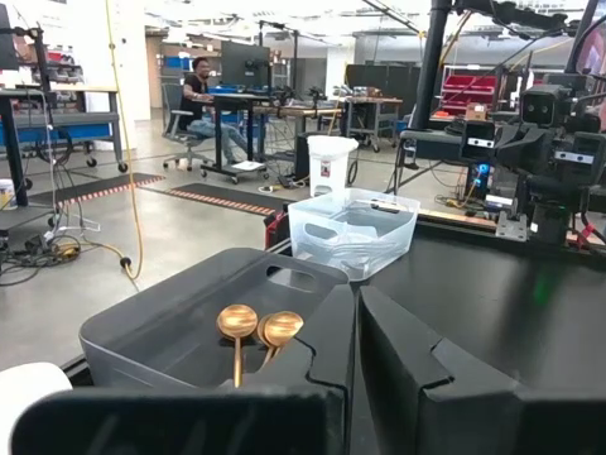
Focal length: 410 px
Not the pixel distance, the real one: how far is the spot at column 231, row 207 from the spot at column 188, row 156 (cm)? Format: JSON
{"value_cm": 187.3}
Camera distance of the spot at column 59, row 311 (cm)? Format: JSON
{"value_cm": 196.9}
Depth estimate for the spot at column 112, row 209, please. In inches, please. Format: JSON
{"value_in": 138.8}
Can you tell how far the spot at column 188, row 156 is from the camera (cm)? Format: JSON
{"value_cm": 518.6}
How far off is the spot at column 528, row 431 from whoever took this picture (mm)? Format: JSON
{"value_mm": 33}
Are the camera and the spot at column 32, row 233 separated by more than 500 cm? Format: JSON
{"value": false}
